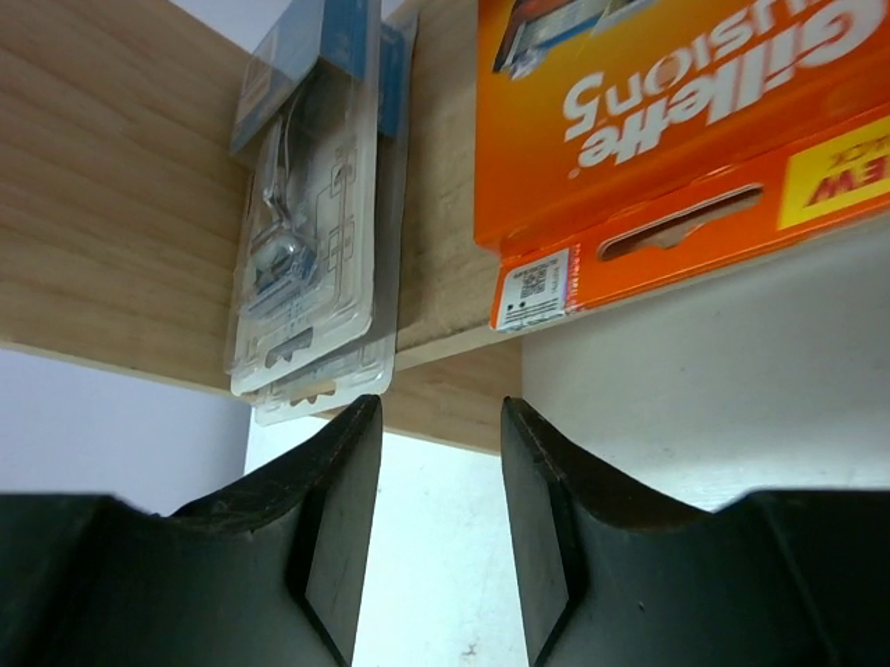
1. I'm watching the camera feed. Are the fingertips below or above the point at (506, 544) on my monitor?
above
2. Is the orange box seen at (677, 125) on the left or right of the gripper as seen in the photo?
right
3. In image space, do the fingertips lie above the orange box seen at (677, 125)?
no
